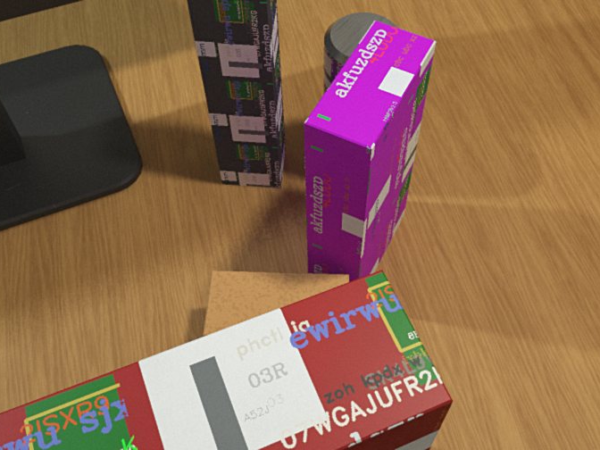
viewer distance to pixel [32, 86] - 596 millimetres.
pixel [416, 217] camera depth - 527 millimetres.
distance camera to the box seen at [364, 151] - 343 millimetres.
